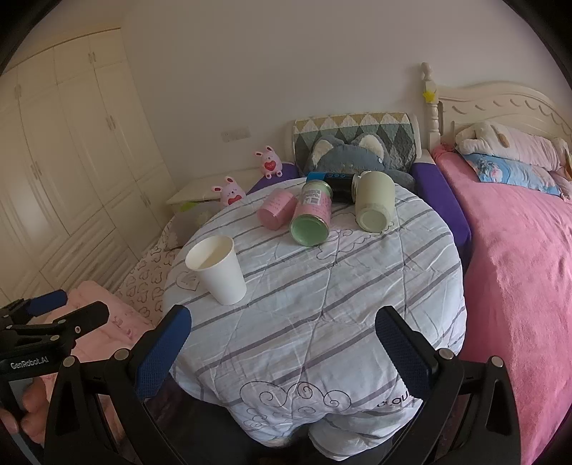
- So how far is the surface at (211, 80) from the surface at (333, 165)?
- Around 1.124 meters
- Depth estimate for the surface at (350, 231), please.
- Around 0.383 meters
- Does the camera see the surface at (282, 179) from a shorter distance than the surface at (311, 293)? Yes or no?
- No
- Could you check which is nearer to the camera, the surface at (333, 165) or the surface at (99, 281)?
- The surface at (333, 165)
